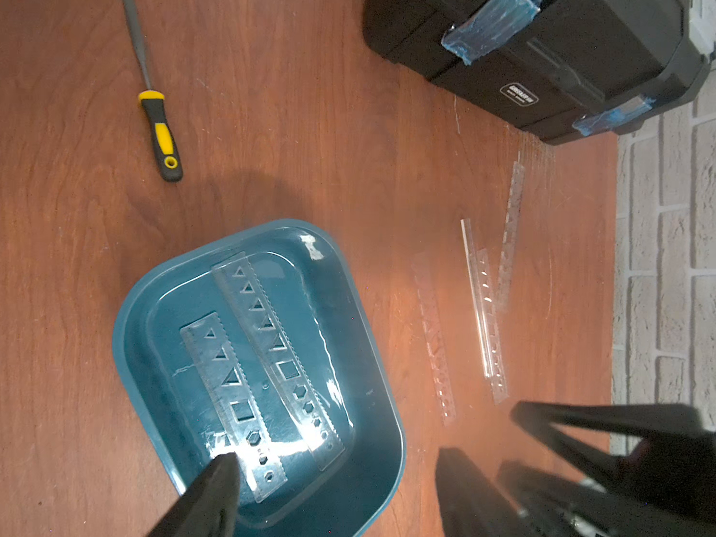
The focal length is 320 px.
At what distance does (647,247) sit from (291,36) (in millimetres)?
759

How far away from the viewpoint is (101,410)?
0.722 feet

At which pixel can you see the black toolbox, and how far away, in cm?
[560,55], 34.3 cm

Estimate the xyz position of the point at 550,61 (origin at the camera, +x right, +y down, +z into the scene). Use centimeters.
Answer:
(19.4, -19.6, 34.4)

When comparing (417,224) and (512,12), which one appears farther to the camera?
(417,224)

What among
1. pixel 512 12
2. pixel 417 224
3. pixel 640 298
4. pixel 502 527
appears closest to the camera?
pixel 502 527

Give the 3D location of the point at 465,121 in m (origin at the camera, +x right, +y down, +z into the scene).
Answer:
(0.142, -0.183, 0.444)

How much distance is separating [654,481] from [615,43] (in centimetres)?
35.7

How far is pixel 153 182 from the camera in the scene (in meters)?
0.242

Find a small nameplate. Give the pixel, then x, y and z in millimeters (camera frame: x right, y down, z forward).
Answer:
(518,93), at (194, -199, 409)

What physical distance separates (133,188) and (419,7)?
0.922 ft

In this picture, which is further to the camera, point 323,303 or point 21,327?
point 323,303

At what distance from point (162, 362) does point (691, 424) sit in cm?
31.1

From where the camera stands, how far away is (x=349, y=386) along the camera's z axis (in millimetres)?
323

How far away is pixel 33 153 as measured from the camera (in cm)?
20.5

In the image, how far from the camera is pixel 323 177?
12.77 inches

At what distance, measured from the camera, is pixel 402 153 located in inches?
15.02

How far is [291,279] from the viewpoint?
29.7 centimetres

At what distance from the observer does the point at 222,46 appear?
273mm
